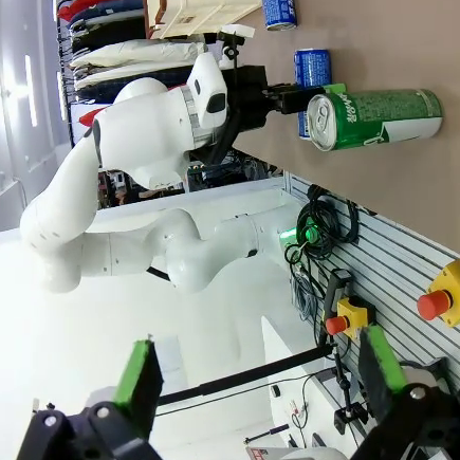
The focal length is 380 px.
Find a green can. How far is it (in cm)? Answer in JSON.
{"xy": [344, 121], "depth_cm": 31.3}
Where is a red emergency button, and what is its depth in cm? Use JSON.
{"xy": [433, 304], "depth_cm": 48.2}
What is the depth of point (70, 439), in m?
0.096
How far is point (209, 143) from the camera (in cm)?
49.1
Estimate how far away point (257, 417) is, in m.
2.361
